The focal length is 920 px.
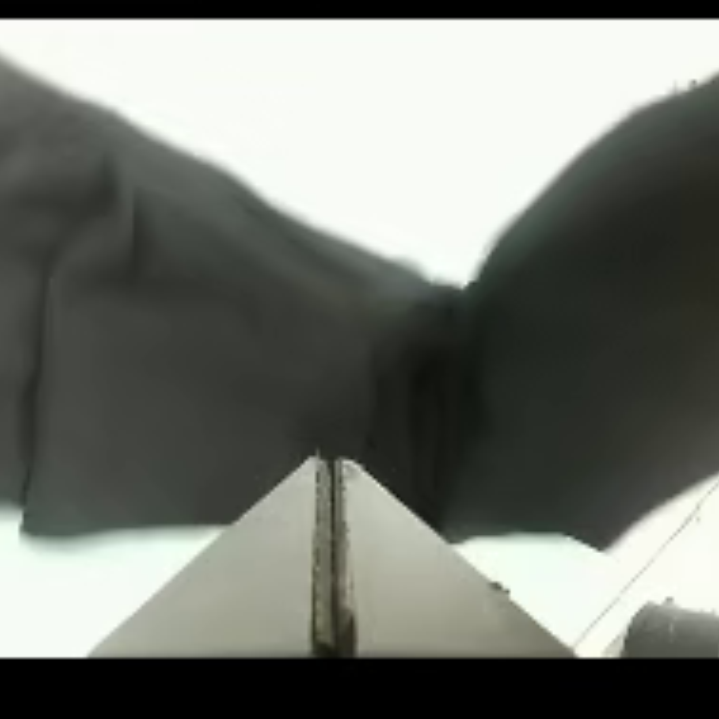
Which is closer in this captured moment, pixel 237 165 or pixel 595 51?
pixel 237 165

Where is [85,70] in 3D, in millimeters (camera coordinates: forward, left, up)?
(376, 113, 120)

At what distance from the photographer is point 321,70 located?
0.476m

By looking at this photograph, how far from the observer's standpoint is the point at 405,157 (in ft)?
1.710

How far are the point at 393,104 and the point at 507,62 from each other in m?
0.126

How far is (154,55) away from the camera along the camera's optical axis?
1.317ft

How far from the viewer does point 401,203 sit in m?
0.518

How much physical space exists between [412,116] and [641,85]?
0.297 metres

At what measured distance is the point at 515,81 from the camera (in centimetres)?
60.6

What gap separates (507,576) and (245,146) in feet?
1.070

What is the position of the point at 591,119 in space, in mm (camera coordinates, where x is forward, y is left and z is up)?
(676, -171, 177)

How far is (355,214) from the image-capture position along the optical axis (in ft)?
1.606

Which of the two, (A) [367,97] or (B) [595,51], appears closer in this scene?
(A) [367,97]

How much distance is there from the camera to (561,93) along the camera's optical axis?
646 mm

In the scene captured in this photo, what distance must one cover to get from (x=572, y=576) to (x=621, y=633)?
7.5 cm

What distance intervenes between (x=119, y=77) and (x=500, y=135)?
0.281 meters

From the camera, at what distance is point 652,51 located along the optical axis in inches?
29.67

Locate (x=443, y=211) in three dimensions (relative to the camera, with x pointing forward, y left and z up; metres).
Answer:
(0.545, -0.050, 0.088)

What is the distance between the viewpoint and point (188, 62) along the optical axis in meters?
0.415

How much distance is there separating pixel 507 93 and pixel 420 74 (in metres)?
0.089
